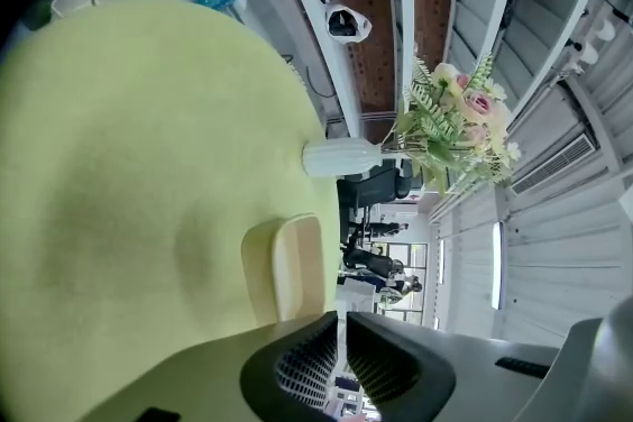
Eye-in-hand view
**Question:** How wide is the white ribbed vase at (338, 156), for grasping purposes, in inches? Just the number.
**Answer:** 2.4

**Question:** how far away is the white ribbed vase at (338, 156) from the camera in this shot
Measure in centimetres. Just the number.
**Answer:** 26.2

